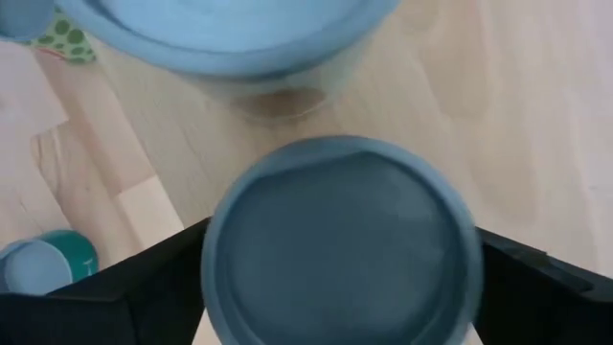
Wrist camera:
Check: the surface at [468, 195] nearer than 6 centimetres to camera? nope
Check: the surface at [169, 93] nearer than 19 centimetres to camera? yep
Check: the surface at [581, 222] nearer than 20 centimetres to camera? yep
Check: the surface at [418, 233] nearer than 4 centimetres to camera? nope
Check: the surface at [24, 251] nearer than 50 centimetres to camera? yep
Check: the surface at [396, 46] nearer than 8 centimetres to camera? nope
